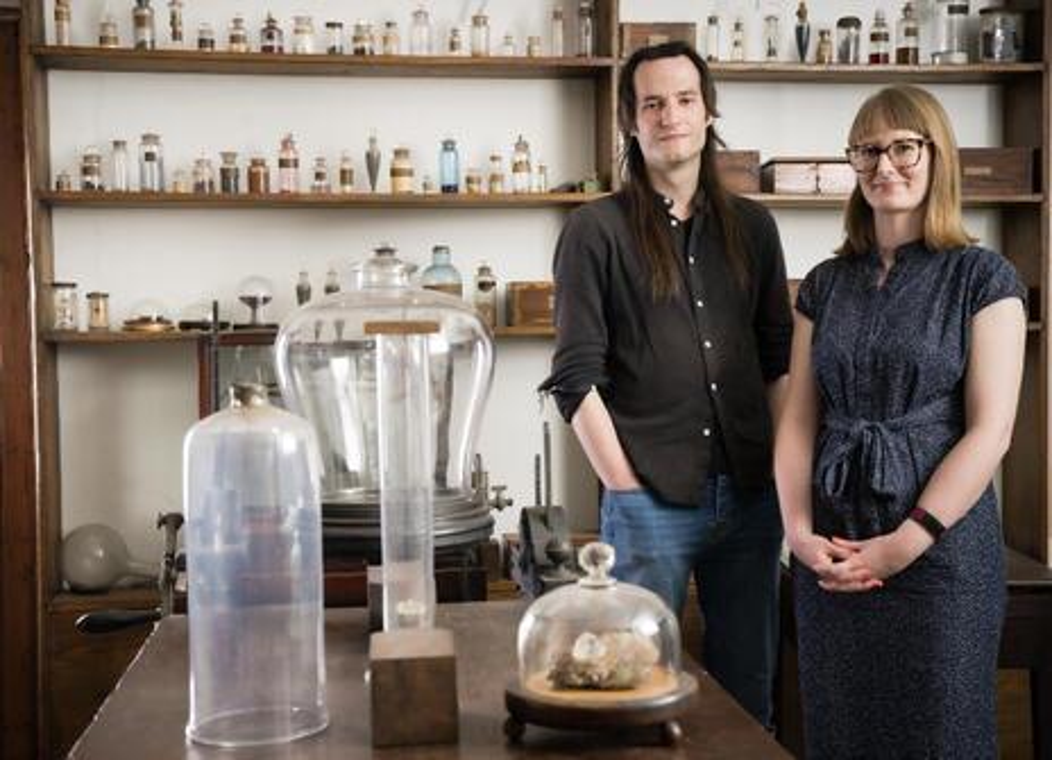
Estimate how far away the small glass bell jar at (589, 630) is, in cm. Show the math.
Edge pixels: (598, 541), (598, 731)
True span ≈ 19.4 cm
Span in pixels = 731 − 541 = 190 px
Focal length ≈ 1330 px
Distance = focal length × true span / span in pixels = 1330 × 19.4 / 190 = 135.8 cm
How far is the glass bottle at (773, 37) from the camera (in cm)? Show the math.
Edge pixels: (771, 13), (773, 60)
True span ≈ 14.4 cm
Span in pixels = √((773 − 771)² + (60 − 13)²) = 47 px
Distance = focal length × true span / span in pixels = 1330 × 14.4 / 47 = 407.5 cm
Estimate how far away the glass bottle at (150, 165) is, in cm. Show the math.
Edge pixels: (149, 132), (153, 191)
True span ≈ 17.0 cm
Span in pixels = √((153 − 149)² + (191 − 132)²) = 59 px
Distance = focal length × true span / span in pixels = 1330 × 17.0 / 59 = 383.2 cm
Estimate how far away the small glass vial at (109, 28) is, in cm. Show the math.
Edge pixels: (108, 13), (108, 47)
True span ≈ 9.5 cm
Span in pixels = 47 − 13 = 34 px
Distance = focal length × true span / span in pixels = 1330 × 9.5 / 34 = 371.6 cm
